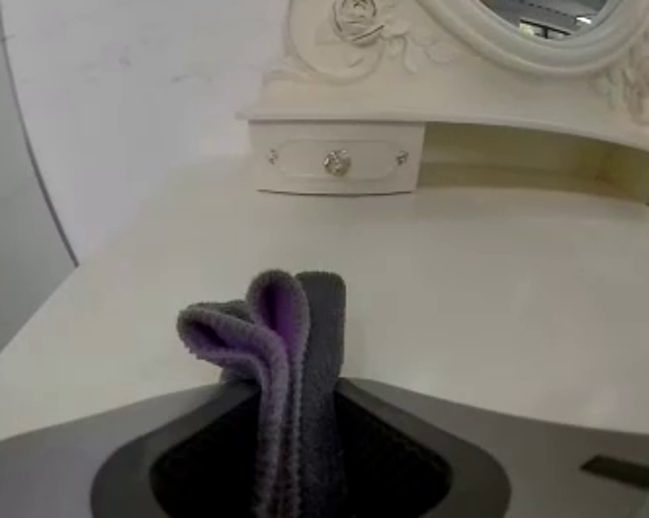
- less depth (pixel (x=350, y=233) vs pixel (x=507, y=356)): pixel (x=507, y=356)
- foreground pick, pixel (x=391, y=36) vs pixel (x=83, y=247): pixel (x=391, y=36)
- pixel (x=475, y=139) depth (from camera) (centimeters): 37
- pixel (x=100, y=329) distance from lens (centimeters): 16
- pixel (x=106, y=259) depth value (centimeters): 21
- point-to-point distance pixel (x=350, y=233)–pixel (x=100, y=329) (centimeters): 20
